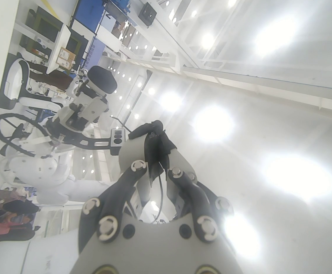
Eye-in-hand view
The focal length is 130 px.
Which of these is closer to the viewer: the point at (190, 204) or the point at (215, 9)? Answer: Of the two, the point at (190, 204) and the point at (215, 9), the one nearest the camera is the point at (190, 204).
Which of these is closer to the viewer: the point at (140, 179) or the point at (256, 25)? Answer: Of the two, the point at (140, 179) and the point at (256, 25), the one nearest the camera is the point at (140, 179).
Which of these is closer to the viewer: the point at (197, 235) or the point at (64, 32)? Answer: Of the two, the point at (197, 235) and the point at (64, 32), the one nearest the camera is the point at (197, 235).
In this picture, how far from the camera is the point at (98, 162)? Answer: From the viewpoint of this photo, the point at (98, 162) is 5.95 metres away.
How far is the point at (140, 179) located from the point at (98, 162)? Answer: Between the point at (140, 179) and the point at (98, 162), the distance is 6.76 metres.
Judging from the image, how far is the point at (197, 235) from the point at (64, 32)? Answer: Measured point to point, the point at (197, 235) and the point at (64, 32) are 2.24 metres apart.
